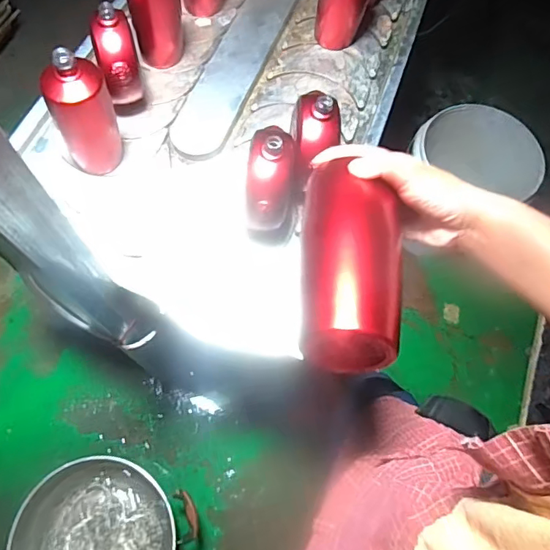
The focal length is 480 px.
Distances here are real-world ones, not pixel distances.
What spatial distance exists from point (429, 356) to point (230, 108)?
90.6 centimetres

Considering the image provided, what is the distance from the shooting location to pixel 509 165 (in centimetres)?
120.2

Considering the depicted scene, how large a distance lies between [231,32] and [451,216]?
621mm

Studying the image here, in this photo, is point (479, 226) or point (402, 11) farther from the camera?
point (402, 11)

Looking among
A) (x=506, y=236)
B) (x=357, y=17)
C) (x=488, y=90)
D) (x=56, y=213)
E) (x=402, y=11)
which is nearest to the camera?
(x=506, y=236)

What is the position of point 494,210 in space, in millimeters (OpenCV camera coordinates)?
(176, -53, 394)

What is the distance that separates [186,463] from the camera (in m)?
1.24

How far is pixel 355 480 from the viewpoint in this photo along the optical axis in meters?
0.51

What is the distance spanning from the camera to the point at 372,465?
1.664 feet

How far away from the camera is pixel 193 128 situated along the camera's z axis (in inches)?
29.86

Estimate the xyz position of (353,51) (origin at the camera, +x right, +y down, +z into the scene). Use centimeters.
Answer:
(14.1, -40.3, 84.4)

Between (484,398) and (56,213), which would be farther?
(484,398)

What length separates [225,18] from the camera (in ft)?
2.80

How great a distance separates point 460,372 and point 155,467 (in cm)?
88.1

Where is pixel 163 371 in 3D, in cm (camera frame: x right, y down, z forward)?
(-29.9, 25.4, 128.5)

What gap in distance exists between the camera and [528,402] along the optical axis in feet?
4.15

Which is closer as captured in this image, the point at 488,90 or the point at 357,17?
the point at 357,17

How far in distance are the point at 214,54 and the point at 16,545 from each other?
40.17 inches

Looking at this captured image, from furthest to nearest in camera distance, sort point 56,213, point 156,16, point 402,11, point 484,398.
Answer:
point 484,398, point 402,11, point 156,16, point 56,213

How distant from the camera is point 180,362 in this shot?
4.212 feet

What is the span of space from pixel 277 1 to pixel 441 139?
611mm

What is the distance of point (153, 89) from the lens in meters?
0.78

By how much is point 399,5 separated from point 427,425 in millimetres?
759
